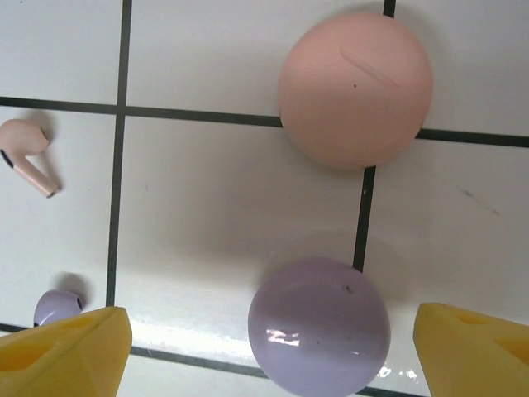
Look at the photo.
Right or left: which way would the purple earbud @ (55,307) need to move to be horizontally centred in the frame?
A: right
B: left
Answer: A
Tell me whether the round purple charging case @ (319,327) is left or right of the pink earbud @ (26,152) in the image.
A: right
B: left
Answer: A
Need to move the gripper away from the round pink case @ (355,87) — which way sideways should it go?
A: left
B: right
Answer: A
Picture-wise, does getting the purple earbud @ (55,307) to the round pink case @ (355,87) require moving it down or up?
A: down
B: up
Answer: B
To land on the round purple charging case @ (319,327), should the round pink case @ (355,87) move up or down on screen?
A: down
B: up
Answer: A
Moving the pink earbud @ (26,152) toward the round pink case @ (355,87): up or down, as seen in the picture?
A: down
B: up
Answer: B
